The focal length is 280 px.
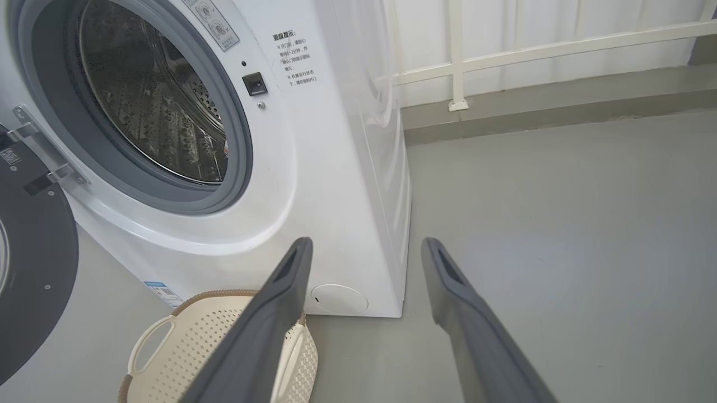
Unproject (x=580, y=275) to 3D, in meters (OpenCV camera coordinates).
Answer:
(0.417, 0.141, 0.507)

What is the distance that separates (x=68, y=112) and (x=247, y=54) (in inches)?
13.27

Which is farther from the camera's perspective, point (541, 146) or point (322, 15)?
point (541, 146)

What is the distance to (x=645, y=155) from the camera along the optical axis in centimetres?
72.2

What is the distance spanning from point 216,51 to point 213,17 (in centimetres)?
3.2

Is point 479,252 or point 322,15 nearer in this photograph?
point 322,15

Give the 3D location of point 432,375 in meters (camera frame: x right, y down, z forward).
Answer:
(0.119, 0.282, 0.438)

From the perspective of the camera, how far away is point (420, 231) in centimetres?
69.7

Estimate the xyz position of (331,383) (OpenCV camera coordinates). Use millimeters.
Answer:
(-45, 312, 466)

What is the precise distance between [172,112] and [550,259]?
89.3cm

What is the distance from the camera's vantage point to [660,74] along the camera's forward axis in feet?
2.997

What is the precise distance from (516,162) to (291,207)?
2.455ft

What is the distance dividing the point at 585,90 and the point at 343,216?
109.3 cm

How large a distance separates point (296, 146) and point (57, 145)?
0.412 metres

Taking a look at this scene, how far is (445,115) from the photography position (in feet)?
3.341

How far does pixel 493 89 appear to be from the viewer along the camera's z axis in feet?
3.527

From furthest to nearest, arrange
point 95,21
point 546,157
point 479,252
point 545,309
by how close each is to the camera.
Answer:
point 546,157 → point 479,252 → point 545,309 → point 95,21

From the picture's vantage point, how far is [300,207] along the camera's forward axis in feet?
1.220

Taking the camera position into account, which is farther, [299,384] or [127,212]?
[127,212]

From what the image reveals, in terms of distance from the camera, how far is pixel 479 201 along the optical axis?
74.2cm

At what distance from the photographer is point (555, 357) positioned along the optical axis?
0.413m

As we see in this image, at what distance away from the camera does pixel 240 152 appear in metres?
0.350

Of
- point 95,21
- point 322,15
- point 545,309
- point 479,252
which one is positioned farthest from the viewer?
point 479,252
